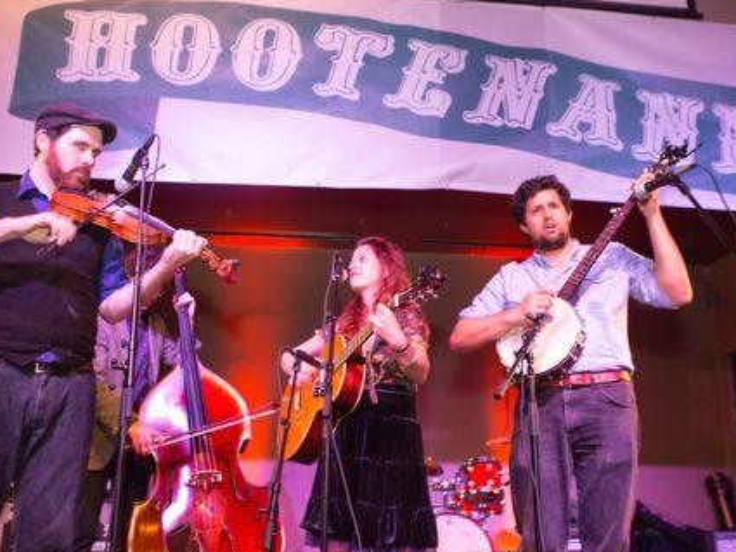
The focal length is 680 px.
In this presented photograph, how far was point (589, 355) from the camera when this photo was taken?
2737mm

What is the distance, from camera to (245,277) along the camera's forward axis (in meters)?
7.71

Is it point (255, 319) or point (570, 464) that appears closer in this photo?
point (570, 464)

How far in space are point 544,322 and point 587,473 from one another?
0.62 meters

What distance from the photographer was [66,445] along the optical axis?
2352 millimetres

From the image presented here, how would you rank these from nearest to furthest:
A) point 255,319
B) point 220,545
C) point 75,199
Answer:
point 75,199
point 220,545
point 255,319

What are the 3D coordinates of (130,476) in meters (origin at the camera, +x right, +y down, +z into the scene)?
(-1.30, 1.11, 3.72)

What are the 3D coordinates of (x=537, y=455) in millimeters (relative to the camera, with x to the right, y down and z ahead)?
(617, 654, 2415)

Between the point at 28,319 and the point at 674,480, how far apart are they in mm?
7248

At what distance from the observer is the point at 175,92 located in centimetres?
395

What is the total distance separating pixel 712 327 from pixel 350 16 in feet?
20.4

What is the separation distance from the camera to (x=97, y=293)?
8.63 feet

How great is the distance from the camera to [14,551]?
2269mm

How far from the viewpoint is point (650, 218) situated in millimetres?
2803

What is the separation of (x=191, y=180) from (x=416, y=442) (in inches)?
74.9

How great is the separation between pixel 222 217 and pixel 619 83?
4.24m

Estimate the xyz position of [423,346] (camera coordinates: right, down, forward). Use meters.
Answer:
(0.25, 0.33, 3.07)

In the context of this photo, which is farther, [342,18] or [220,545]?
[342,18]

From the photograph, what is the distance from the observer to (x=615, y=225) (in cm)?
284

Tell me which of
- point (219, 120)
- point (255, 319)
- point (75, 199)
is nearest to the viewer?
point (75, 199)

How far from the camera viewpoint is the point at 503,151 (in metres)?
3.95

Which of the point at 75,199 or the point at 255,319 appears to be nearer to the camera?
the point at 75,199

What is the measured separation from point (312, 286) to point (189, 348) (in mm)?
4209
